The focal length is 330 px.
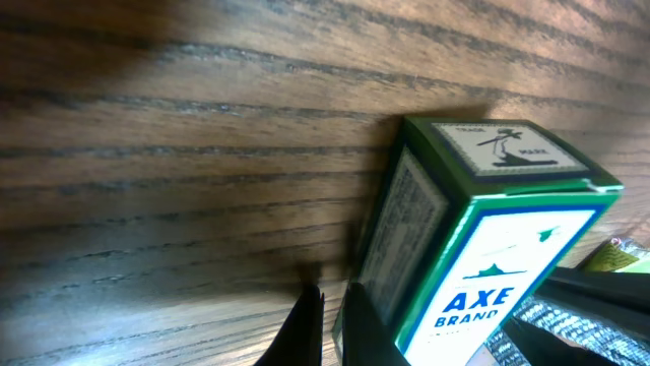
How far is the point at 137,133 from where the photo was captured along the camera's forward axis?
0.044 metres

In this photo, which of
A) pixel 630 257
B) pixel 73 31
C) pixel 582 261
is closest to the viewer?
pixel 73 31

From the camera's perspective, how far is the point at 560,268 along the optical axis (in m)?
0.098

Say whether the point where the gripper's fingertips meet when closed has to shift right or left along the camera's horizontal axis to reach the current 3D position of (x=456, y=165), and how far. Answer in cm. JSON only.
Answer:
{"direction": "right", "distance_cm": 2.3}

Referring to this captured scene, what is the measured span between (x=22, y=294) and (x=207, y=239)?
2.8 cm

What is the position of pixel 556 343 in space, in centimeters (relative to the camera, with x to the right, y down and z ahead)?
(7.8, 5.4, 11.0)

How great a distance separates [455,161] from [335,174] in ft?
0.077

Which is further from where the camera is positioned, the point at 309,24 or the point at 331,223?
the point at 331,223

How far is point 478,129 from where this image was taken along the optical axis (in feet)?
0.223

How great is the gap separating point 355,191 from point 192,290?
0.041m

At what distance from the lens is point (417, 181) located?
2.44 inches

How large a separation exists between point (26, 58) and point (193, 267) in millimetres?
43

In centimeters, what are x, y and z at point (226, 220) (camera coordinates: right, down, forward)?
(-1.8, 0.7, 6.1)

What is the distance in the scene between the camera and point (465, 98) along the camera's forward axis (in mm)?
73

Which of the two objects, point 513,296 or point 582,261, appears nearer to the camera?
point 513,296

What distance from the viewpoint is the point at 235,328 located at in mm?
87

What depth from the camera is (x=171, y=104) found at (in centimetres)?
4.3

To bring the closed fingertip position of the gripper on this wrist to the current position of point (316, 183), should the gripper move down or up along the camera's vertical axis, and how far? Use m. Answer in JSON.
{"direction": "up", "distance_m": 0.034}

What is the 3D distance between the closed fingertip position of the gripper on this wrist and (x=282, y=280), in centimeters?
1.8

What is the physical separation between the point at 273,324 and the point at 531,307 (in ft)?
0.241

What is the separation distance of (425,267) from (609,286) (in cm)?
7.0

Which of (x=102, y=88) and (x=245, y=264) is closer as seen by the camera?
(x=102, y=88)

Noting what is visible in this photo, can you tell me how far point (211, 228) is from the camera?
2.39 inches

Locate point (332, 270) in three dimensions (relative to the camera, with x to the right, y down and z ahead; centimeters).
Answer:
(0.2, 2.5, 9.4)

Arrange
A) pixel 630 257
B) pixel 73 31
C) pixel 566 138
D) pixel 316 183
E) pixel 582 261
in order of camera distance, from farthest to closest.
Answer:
pixel 582 261 > pixel 630 257 > pixel 566 138 > pixel 316 183 > pixel 73 31

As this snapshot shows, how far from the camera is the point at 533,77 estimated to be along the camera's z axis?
0.269 ft

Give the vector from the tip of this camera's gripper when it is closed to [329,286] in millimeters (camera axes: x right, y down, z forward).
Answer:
(2, -3, 3)
